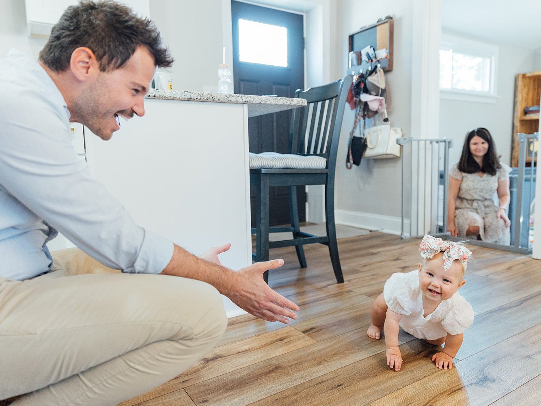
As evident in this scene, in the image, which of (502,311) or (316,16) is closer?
(502,311)

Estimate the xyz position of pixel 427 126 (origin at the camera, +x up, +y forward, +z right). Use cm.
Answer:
(57, 305, 119)

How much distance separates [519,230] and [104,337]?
2590mm

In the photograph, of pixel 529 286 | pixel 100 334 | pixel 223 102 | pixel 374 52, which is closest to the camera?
pixel 100 334

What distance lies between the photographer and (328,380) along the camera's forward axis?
1120 millimetres

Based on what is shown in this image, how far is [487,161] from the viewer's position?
2845 mm

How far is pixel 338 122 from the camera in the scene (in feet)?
6.17

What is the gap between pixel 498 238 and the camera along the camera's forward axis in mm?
2808

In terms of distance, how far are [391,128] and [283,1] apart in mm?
1464

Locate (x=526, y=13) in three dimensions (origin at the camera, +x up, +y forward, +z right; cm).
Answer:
(202, 432, 273)

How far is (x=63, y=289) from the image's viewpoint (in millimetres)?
683

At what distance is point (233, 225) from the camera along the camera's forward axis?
5.17 feet

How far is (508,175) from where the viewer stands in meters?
2.89

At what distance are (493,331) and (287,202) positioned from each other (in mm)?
2444

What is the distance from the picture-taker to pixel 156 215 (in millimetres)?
1426

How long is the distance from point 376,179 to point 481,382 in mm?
2483

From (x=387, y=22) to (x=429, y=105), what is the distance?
745mm

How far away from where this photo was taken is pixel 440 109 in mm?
4790

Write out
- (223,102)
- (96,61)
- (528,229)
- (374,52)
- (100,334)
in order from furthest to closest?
(374,52) > (528,229) > (223,102) > (96,61) > (100,334)

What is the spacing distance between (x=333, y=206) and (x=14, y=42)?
2120mm

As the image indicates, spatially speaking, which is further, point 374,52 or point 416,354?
point 374,52

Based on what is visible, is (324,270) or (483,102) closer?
(324,270)

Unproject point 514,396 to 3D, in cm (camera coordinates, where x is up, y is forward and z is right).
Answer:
(-49, 102, 62)
